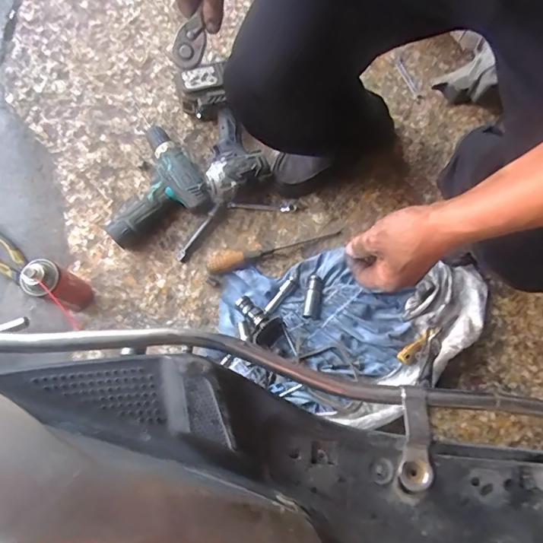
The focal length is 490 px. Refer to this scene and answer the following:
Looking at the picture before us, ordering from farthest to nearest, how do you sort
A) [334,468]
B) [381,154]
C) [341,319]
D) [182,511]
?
[381,154] → [341,319] → [334,468] → [182,511]

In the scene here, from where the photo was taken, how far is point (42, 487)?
0.270 m

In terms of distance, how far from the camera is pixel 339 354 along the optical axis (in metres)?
0.841

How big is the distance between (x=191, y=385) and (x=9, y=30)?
0.963 m

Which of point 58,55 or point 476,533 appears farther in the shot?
point 58,55

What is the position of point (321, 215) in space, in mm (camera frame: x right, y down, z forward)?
(92, -104, 905)

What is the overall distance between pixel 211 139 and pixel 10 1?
540 mm

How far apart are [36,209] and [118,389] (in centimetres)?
63.1

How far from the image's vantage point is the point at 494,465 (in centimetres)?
50.4

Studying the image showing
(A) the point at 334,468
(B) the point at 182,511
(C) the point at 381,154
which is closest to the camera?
(B) the point at 182,511

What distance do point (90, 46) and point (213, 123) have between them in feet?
1.021

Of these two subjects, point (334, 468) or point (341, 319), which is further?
point (341, 319)

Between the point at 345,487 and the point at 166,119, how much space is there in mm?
755

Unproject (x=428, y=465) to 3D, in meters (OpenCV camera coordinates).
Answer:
(0.156, 0.192, 0.483)

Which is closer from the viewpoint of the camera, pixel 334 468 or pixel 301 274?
pixel 334 468

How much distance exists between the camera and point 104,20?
1.005 m

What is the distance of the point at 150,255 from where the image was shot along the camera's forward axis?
2.960 feet

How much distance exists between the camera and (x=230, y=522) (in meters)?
0.343

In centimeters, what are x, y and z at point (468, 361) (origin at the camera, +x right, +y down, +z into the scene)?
(33.9, 15.5, 83.7)

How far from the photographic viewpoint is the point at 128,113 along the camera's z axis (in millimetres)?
959

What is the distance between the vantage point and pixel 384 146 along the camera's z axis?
92.6 cm

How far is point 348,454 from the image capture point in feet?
1.577

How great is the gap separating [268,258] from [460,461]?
48.7cm
